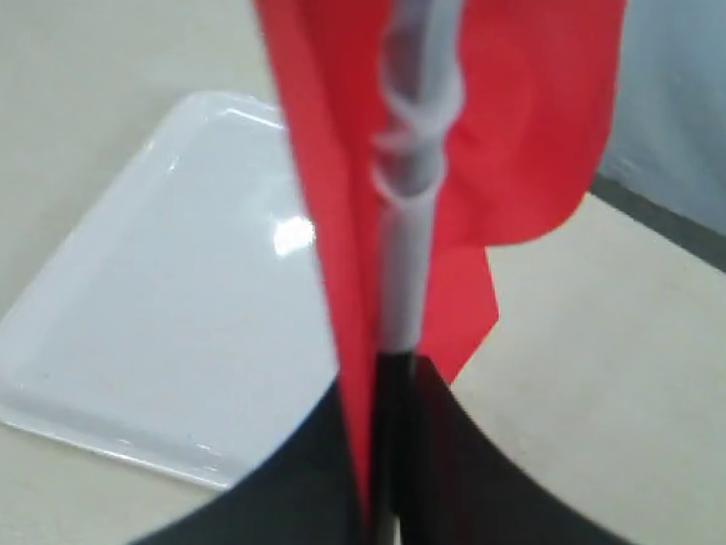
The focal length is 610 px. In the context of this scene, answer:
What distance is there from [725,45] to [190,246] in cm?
78.0

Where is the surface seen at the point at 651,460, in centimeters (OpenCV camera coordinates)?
(15.4, 10.0, 33.5)

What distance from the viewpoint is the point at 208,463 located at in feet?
0.990

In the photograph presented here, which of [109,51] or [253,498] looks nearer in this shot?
[253,498]

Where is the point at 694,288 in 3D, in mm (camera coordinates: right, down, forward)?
(221, 10, 411)

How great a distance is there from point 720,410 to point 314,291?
0.244 meters

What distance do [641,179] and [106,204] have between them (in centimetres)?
86.3

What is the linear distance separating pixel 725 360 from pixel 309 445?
0.375 m

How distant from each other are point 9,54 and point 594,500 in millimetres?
491

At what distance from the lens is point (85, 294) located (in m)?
0.346

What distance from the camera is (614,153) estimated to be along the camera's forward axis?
0.995m

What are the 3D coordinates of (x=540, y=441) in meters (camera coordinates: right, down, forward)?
(0.094, 0.090, 0.332)

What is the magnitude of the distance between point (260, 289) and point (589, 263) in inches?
8.57

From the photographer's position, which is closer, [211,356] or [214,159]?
[211,356]

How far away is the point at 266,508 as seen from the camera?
67 millimetres

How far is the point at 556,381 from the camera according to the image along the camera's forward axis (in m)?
0.355

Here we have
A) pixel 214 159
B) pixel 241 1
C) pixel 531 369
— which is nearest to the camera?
pixel 531 369

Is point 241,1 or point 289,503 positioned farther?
point 241,1

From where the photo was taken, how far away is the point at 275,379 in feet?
1.090

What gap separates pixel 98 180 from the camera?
1.305 feet

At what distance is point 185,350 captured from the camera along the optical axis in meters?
0.335

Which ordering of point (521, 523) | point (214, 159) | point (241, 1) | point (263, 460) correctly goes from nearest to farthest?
point (521, 523) < point (263, 460) < point (214, 159) < point (241, 1)

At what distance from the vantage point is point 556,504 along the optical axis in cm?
7.0
